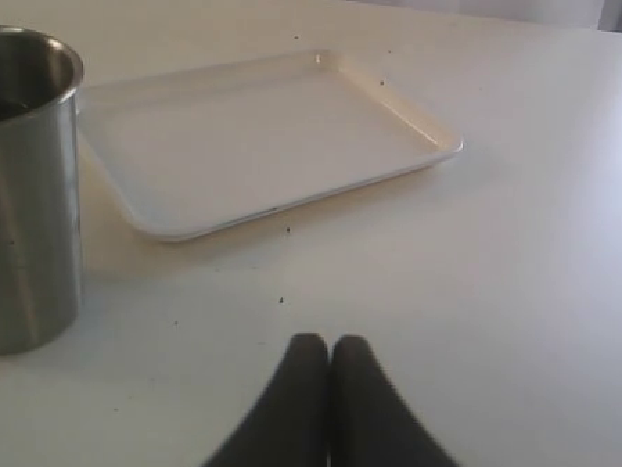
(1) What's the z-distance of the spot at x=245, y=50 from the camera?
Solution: 60 cm
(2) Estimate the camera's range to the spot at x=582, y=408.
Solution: 31 cm
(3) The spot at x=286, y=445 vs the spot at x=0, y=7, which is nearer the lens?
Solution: the spot at x=286, y=445
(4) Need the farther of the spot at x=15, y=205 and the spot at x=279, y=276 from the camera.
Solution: the spot at x=279, y=276
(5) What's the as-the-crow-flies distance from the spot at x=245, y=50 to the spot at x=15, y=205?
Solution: 37 cm
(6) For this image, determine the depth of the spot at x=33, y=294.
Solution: 29 cm
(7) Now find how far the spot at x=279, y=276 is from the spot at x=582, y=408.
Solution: 16 cm
